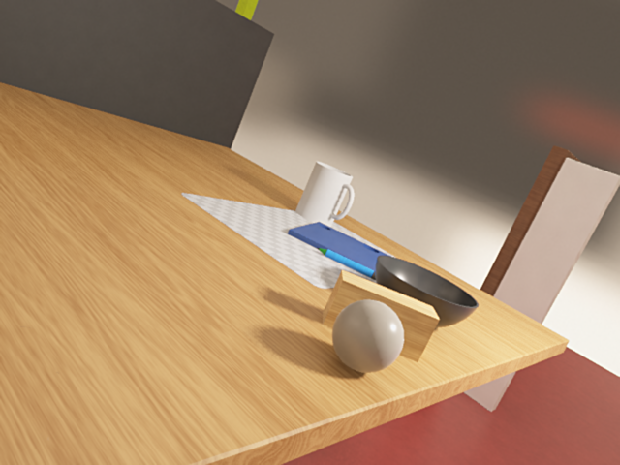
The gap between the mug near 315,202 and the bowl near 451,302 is 11.3 inches.
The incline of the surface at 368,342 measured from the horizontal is 79 deg.
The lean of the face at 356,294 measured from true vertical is 0 deg.
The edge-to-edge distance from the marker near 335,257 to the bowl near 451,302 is 1.9 inches.
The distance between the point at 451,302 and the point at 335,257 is 9.2 inches.
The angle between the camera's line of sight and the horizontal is 12 deg.
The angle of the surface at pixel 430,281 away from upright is 19 deg.
